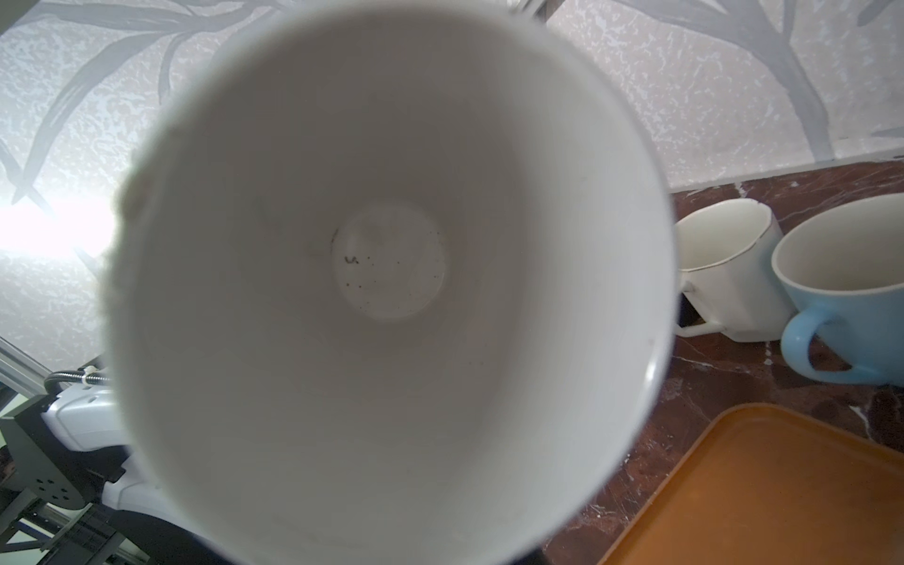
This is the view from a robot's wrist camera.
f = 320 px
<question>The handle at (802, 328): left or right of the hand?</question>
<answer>Right.</answer>
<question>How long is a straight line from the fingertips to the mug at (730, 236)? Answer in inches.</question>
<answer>About 14.4 in.</answer>
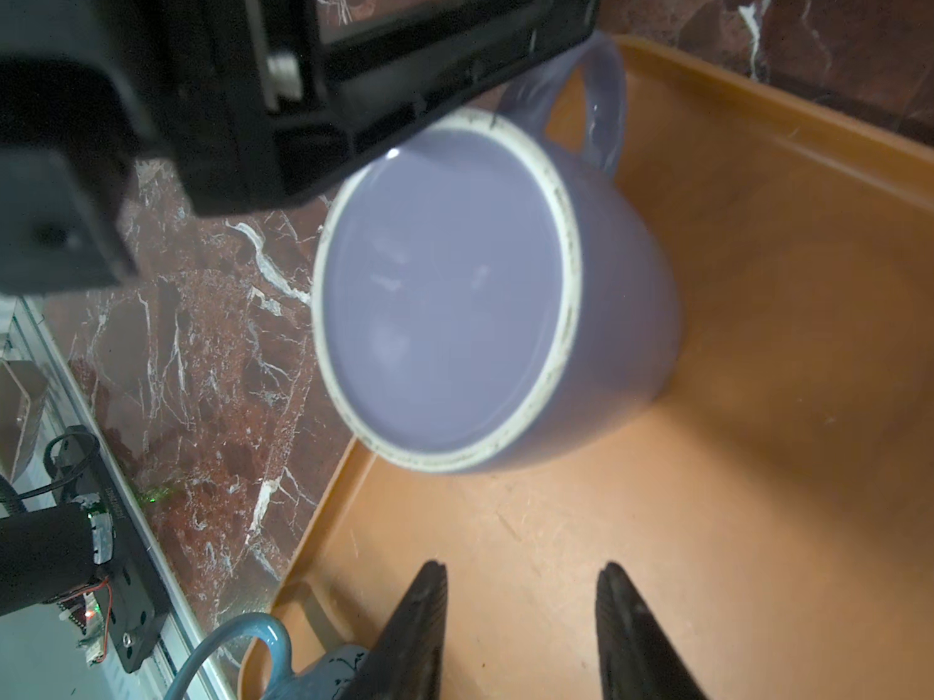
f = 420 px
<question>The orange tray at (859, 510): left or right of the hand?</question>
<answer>Right.</answer>
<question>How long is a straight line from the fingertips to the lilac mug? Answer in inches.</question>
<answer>About 2.1 in.</answer>
